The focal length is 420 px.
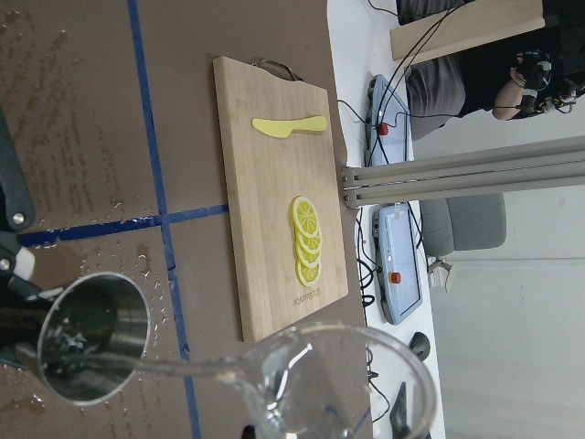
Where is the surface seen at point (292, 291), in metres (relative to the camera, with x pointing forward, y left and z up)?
(0.554, 0.002, -0.096)

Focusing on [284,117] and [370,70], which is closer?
[284,117]

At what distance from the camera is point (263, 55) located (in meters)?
0.569

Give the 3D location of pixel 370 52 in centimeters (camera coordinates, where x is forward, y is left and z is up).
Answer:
(114.2, -20.8, 44.7)

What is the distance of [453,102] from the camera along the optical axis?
1.491m

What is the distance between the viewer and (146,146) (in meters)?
0.405

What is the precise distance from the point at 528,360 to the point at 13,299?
2.783 meters

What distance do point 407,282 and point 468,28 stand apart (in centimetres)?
71.5

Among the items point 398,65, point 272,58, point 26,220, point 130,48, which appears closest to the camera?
point 26,220

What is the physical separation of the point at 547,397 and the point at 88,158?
9.178 feet

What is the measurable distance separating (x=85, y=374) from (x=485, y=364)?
2.805 m

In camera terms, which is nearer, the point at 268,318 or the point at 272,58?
the point at 268,318

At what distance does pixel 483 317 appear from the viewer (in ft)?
8.250

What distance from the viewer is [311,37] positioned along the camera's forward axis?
0.676 meters

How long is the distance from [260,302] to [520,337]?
7.913ft

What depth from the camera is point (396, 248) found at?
3.624 feet

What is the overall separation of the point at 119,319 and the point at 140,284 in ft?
0.710

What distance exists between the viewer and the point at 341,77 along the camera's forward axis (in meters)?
0.988

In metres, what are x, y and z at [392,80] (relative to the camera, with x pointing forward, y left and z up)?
(1.254, -0.293, 0.407)

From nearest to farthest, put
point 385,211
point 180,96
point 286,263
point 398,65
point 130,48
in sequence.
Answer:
point 130,48, point 180,96, point 286,263, point 385,211, point 398,65

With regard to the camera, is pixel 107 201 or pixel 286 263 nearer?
pixel 107 201

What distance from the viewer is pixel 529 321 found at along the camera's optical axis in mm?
2377

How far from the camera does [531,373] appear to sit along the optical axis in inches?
94.90
